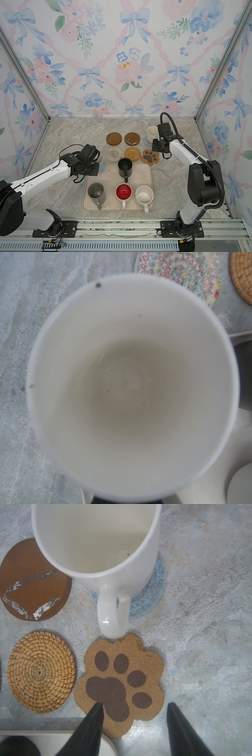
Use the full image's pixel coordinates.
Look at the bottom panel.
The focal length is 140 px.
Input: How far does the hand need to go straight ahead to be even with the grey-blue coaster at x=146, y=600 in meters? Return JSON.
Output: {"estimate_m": 0.114}
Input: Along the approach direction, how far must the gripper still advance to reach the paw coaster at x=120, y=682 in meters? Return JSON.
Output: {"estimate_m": 0.073}
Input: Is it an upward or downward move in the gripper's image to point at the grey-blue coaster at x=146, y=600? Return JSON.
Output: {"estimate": "up"}
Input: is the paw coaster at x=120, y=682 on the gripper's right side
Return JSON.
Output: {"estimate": false}
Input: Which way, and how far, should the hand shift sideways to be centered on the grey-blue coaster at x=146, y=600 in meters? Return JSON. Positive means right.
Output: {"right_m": 0.018}
